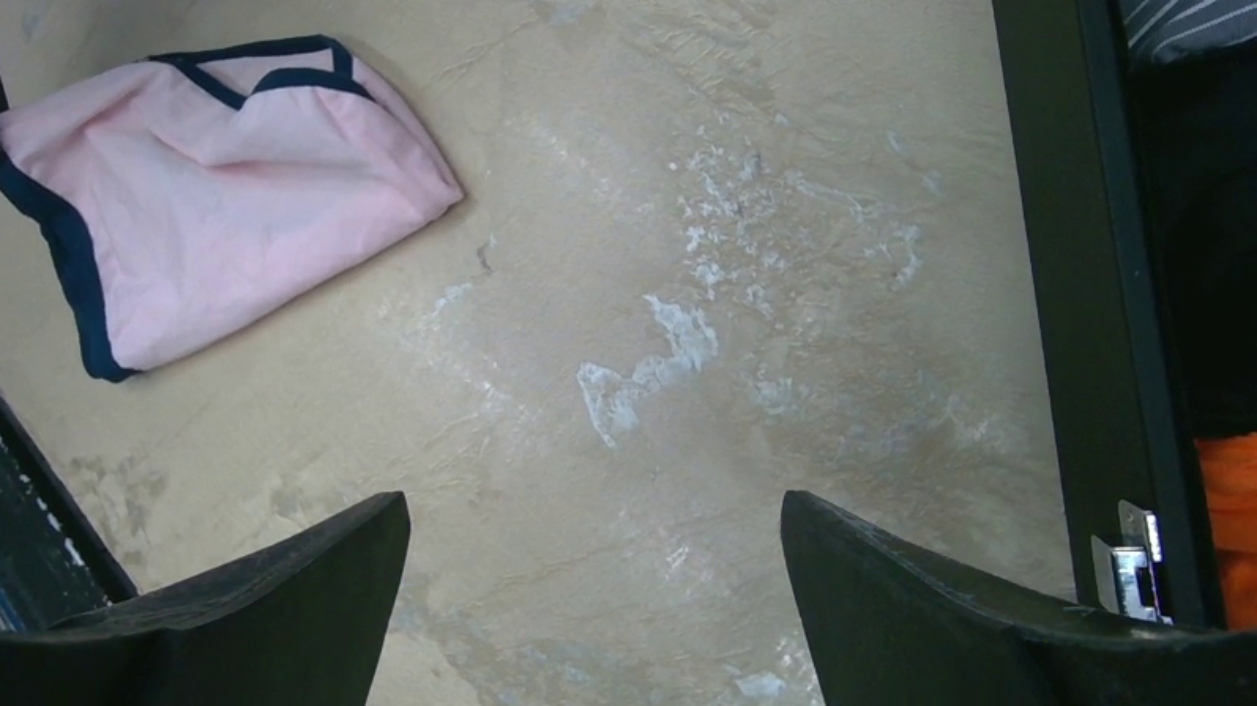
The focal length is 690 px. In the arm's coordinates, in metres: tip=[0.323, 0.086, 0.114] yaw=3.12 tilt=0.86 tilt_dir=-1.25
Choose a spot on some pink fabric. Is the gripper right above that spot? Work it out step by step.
Pink fabric: at (232, 200)
Where the gripper would land: (699, 451)
Error right in the picture ≈ -0.210 m
Error up in the picture ≈ 0.108 m
Picture right, in the arm's axes = (cos(yaw), sin(yaw)) = (cos(3.12), sin(3.12)) = (-1.000, 0.022)
Picture up, in the arm's axes = (-sin(yaw), cos(yaw)) = (-0.022, -1.000)
Move = error right × picture right + error up × picture up = -0.210 × (-1.000, 0.022) + 0.108 × (-0.022, -1.000) = (0.208, -0.113) m
Goal = tip + move = (0.323, 0.086) + (0.208, -0.113) = (0.531, -0.027) m
Distance to move = √(0.208² + (-0.113)²) = 0.237 m
Lined up (within 0.02 m)? 0.237 ≥ 0.02, so no
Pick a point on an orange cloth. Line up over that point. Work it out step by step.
Orange cloth: at (1221, 473)
Where the gripper would land: (699, 451)
Error right in the picture ≈ 0.130 m
Error up in the picture ≈ 0.005 m, after correcting for the viewing angle (in raw pixels, the point is below the landing spot)
Picture right, in the arm's axes = (cos(yaw), sin(yaw)) = (cos(3.12), sin(3.12)) = (-1.000, 0.022)
Picture up, in the arm's axes = (-sin(yaw), cos(yaw)) = (-0.022, -1.000)
Move = error right × picture right + error up × picture up = 0.130 × (-1.000, 0.022) + 0.005 × (-0.022, -1.000) = (-0.130, -0.002) m
Goal = tip + move = (0.323, 0.086) + (-0.130, -0.002) = (0.193, 0.084) m
Distance to move = √((-0.130)² + (-0.002)²) = 0.130 m
Lined up before the move (within 0.02 m)? 0.130 ≥ 0.02, so no
